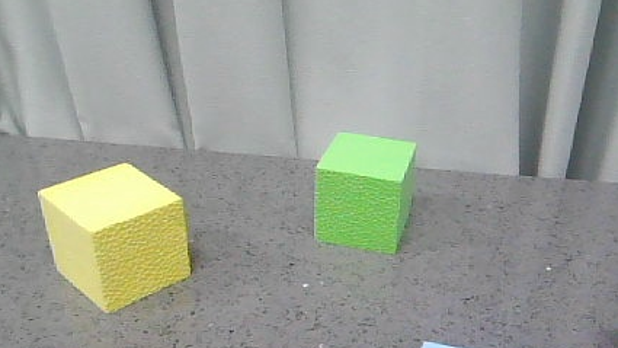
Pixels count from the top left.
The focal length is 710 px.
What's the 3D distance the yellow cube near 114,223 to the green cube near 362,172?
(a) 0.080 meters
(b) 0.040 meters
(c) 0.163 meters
(c) 0.163 meters
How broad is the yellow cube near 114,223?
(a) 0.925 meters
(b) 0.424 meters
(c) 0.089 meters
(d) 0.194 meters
(c) 0.089 meters
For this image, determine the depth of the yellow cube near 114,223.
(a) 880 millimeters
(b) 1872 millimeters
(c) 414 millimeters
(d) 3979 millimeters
(c) 414 millimeters
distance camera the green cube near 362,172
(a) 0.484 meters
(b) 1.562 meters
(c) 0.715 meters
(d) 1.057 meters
(a) 0.484 meters
